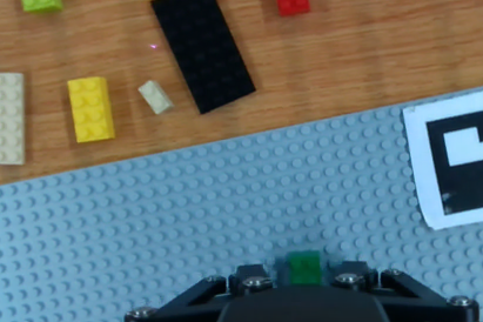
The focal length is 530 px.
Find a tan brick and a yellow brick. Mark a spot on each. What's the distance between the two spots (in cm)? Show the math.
Tan brick: pixel (6, 118), depth: about 28.0 cm
Yellow brick: pixel (89, 109), depth: about 27.2 cm
Gap in the image plane: about 4.7 cm
Depth gap = 28.0 - 27.2 = 0.8 cm
Distance = sqrt(gap in the image plane^2 + depth gap^2) = sqrt(4.7^2 + 0.8^2) = 4.8 cm
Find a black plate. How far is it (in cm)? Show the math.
Pixel: (203, 44)
Edges: (175, 58), (230, 33)
Size in the image = sqrt((230 - 175)^2 + (58 - 33)^2) = 60 px
Real size: about 3.1 cm
Depth = focal length * real size / size in the image = 530 * 3.1 / 60 = 27.4 cm
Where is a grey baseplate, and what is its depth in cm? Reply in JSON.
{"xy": [276, 199], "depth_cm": 27.9}
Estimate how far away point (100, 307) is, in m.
0.285
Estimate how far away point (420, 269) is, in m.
0.280
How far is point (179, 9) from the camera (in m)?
0.274
